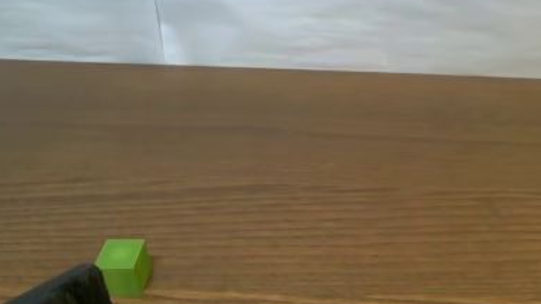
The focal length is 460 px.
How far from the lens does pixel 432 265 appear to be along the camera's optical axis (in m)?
0.323

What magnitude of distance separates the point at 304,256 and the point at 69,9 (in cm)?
48.7

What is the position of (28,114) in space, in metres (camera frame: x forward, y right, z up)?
(0.546, -0.264, 0.041)

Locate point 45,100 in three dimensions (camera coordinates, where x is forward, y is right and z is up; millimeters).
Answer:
(575, -259, 60)

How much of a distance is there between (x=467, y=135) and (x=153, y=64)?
1.398 ft

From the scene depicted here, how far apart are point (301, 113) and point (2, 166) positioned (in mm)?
297

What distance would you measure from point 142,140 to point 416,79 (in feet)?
1.155

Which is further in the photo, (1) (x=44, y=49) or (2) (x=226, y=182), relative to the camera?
(1) (x=44, y=49)

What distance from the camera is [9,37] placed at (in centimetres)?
67.1

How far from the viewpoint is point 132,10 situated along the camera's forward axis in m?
0.623

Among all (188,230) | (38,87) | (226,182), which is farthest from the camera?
(38,87)

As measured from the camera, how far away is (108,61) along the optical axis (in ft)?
2.199

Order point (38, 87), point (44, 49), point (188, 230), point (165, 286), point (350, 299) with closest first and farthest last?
1. point (350, 299)
2. point (165, 286)
3. point (188, 230)
4. point (38, 87)
5. point (44, 49)

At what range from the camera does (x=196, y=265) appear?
339 millimetres

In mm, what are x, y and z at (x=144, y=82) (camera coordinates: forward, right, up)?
(610, -157, 89)

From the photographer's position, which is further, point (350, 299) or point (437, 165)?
point (437, 165)

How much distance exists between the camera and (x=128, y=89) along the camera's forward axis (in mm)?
595

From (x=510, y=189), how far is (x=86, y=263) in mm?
354

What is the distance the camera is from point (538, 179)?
1.321 feet

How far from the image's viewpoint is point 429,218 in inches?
14.43

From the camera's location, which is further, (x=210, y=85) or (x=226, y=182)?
(x=210, y=85)

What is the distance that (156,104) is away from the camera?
0.557 meters

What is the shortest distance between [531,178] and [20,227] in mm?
441
